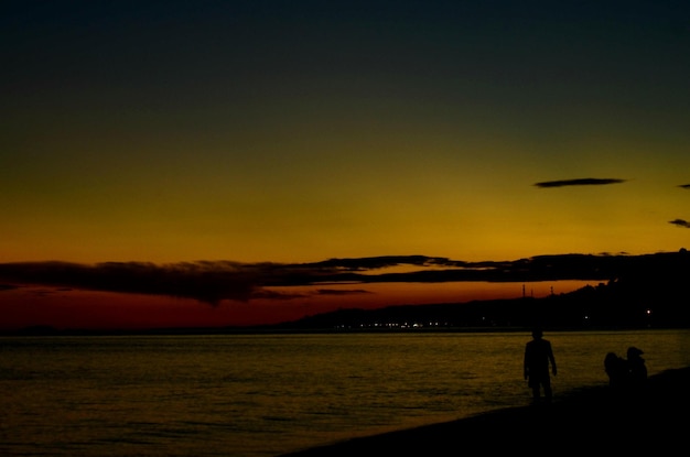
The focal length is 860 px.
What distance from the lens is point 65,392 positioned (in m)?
50.2

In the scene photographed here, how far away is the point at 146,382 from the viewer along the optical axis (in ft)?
191

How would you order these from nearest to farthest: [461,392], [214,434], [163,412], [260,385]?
1. [214,434]
2. [163,412]
3. [461,392]
4. [260,385]

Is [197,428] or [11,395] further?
[11,395]

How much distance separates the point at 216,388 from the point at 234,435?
23.3 metres

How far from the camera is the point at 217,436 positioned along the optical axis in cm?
2905

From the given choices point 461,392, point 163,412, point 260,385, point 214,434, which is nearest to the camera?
point 214,434

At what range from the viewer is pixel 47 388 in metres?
54.0

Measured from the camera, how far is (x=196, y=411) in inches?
1490

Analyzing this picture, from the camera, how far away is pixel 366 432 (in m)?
29.0

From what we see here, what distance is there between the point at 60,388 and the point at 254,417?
77.9 feet

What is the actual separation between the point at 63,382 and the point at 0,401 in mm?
15222

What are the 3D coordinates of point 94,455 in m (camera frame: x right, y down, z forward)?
(-7.42, 6.72, 25.58)

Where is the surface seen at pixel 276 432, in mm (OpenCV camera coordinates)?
(-2410, 7135, 30250)

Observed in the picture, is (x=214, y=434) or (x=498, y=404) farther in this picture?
(x=498, y=404)

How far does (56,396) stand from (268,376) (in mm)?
20775

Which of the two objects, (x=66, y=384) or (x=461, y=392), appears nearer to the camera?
(x=461, y=392)

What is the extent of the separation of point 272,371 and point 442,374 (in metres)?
16.8

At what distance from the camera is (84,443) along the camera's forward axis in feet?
92.2

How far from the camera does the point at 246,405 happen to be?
131ft

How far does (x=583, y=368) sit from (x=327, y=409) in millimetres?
33565

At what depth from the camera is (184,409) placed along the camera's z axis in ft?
128

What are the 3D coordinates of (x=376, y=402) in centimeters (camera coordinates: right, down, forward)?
(146, 811, 4028)
